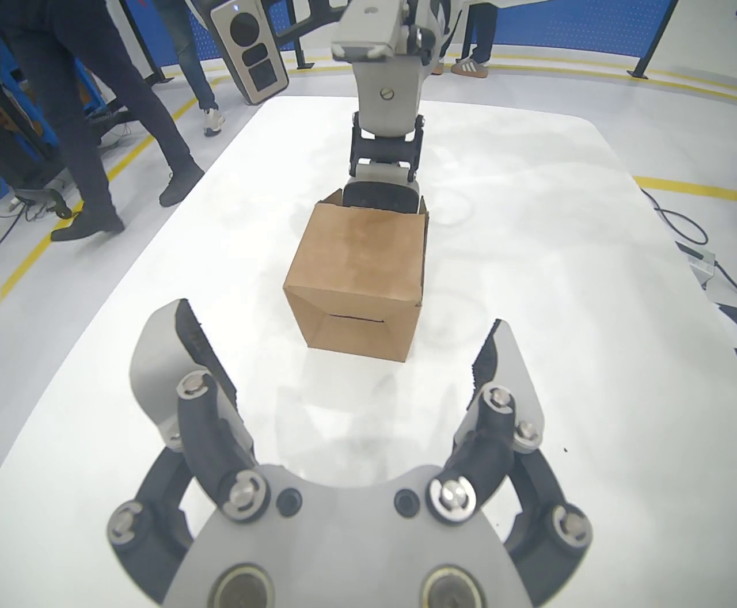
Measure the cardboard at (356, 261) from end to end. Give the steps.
Physical size ≈ 10.8 cm
Opposite edges: (345, 352), (363, 207)
Size in pixels = sqrt((363 - 345)^2 + (352 - 207)^2) = 146 px
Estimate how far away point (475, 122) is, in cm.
43.8
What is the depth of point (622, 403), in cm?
19.1
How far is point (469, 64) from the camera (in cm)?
208.0
